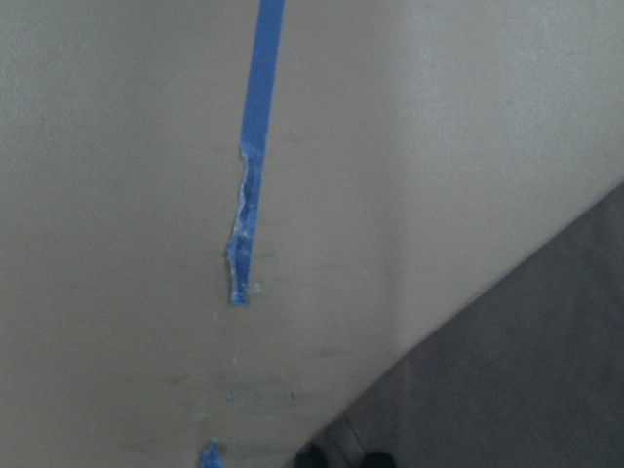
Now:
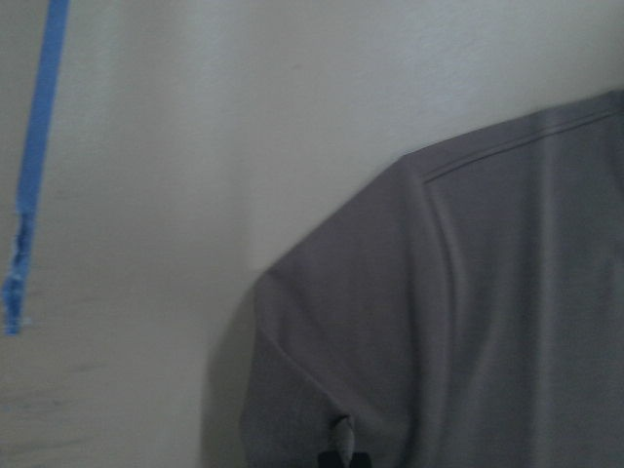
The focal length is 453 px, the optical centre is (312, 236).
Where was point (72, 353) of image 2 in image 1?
[310, 331]
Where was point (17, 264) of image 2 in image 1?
[244, 218]
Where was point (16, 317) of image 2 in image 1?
[243, 283]
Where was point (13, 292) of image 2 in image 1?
[239, 251]
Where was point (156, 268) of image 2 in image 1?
[408, 229]
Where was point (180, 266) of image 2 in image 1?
[437, 228]
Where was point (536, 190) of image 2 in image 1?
out of view
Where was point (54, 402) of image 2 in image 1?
[289, 392]
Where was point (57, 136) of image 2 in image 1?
[285, 68]
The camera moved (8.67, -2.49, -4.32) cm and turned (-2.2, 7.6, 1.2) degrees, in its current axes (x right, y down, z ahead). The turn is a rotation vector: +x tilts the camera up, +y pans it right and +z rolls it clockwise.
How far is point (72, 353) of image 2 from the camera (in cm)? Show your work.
Match in image 1: (310, 331)
Lens distortion: small
With the camera's turn undone = (310, 331) rotated by (2.2, -7.6, -1.2) degrees = (252, 314)
Shift in x = 252 - 72 = 180 px
Pixels from centre = 252 - 312 = -60 px
Depth = (focal length * move right - pixels from centre * move ahead) / shift = (453 * 8.67 - (-60) * (-4.32)) / 180 = (3927.51 - 259.2) / 180 = 3668.31 / 180 = 20.4 cm
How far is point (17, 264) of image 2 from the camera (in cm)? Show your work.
Match in image 1: (244, 218)
Lens distortion: small
With the camera's turn undone = (244, 218) rotated by (2.2, -7.6, -1.2) degrees = (180, 202)
Shift in x = 180 - 17 = 163 px
Pixels from centre = 180 - 312 = -132 px
Depth = (focal length * move right - pixels from centre * move ahead) / shift = (453 * 8.67 - (-132) * (-4.32)) / 163 = (3927.51 - 570.24) / 163 = 3357.27 / 163 = 20.6 cm
